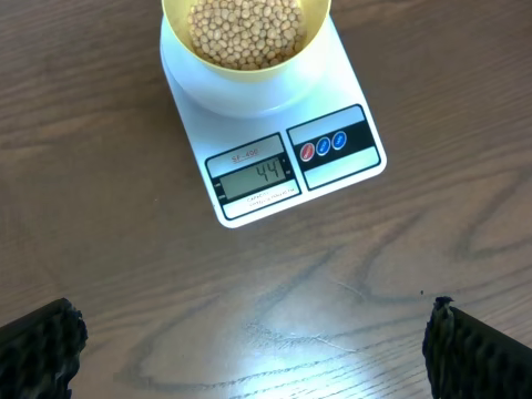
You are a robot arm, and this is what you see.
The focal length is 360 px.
### How far do I shift left or right to line up with the blue button near [339, 137]? Tell me briefly.
About 70 millimeters right, I think.

### How far across, left or right, is the yellow bowl near [180, 27] from the jaws? Tell me briefly.
58 millimeters left, more or less.

### Measure the sideways offset of the display near [263, 173] from the jaws. Answer in a sentence.
That's 5 millimeters right.

### In which direction and by how much should the end effector translate sideways to align with the white scale near [283, 133]? Answer in a sentence.
That's 22 millimeters right.

### Distance from the jaw tips to the blue button near [339, 137] along the approach axis? Tell me briefly.
Approx. 226 millimeters.

